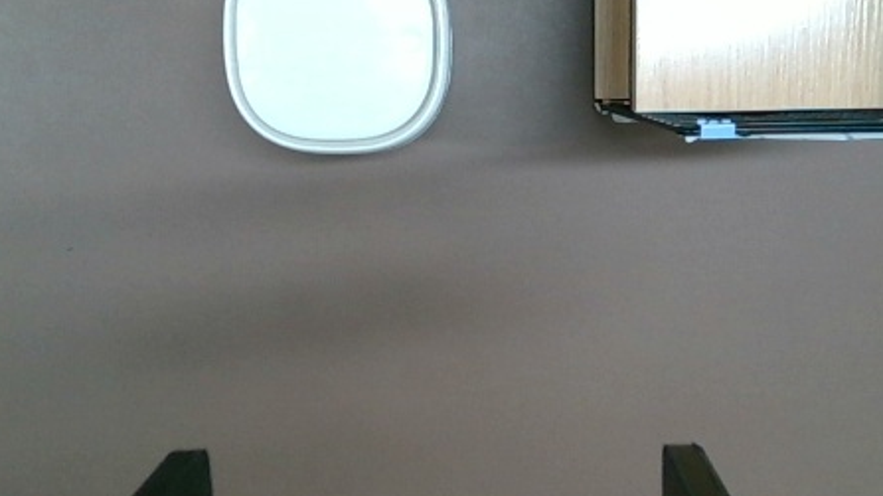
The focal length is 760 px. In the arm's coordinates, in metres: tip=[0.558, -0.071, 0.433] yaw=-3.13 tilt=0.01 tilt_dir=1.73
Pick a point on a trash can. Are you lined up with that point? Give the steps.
Trash can: at (336, 38)
Where the gripper would land: (482, 170)
Error right in the picture ≈ -0.079 m
Error up in the picture ≈ 0.097 m
Picture right, in the arm's axes = (cos(yaw), sin(yaw)) = (cos(-3.13), sin(-3.13)) = (-1.000, -0.012)
Picture up, in the arm's axes = (-sin(yaw), cos(yaw)) = (0.012, -1.000)
Move = error right · picture right + error up · picture up = -0.079 · (-1.000, -0.012) + 0.097 · (0.012, -1.000) = (0.080, -0.096) m
Goal = tip + move = (0.558, -0.071) + (0.080, -0.096) = (0.638, -0.167) m
Length of the move = √(0.080² + (-0.096)²) = 0.125 m
Lined up (within 0.02 m)? 0.125 ≥ 0.02, so no
